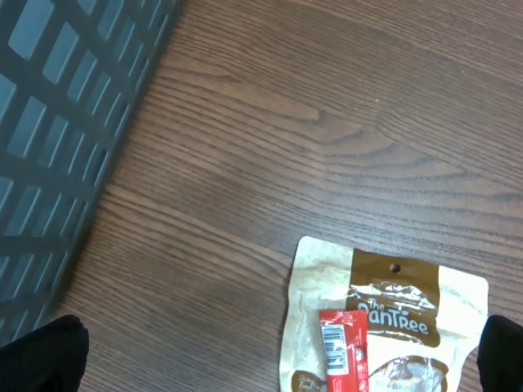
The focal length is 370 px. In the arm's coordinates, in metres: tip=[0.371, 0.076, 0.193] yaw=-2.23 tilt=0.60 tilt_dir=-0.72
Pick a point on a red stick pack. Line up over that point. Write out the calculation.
Red stick pack: at (342, 323)
Where the gripper would land: (266, 286)
Offset right in the image ≈ 0.054 m
Offset up in the image ≈ -0.024 m
Image right, in the arm's axes = (cos(yaw), sin(yaw)) = (cos(-2.23), sin(-2.23)) = (-0.612, -0.790)
Image up, in the arm's axes = (-sin(yaw), cos(yaw)) = (0.790, -0.612)
Move = offset right × image right + offset up × image up = 0.054 × (-0.612, -0.790) + (-0.024) × (0.790, -0.612) = (-0.052, -0.028) m
New position = tip + move = (0.371, 0.076) + (-0.052, -0.028) = (0.319, 0.048) m
Distance to move = √((-0.052)² + (-0.028)²) = 0.059 m
Lined up before the move (within 0.02 m)? 0.059 ≥ 0.02, so no
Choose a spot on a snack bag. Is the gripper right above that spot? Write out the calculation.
Snack bag: at (424, 301)
Where the gripper would land: (266, 286)
Offset right in the image ≈ 0.119 m
Offset up in the image ≈ -0.010 m
Image right, in the arm's axes = (cos(yaw), sin(yaw)) = (cos(-2.23), sin(-2.23)) = (-0.612, -0.790)
Image up, in the arm's axes = (-sin(yaw), cos(yaw)) = (0.790, -0.612)
Move = offset right × image right + offset up × image up = 0.119 × (-0.612, -0.790) + (-0.010) × (0.790, -0.612) = (-0.081, -0.088) m
New position = tip + move = (0.371, 0.076) + (-0.081, -0.088) = (0.290, -0.012) m
Distance to move = √((-0.081)² + (-0.088)²) = 0.120 m
Lined up (within 0.02 m)? 0.120 ≥ 0.02, so no
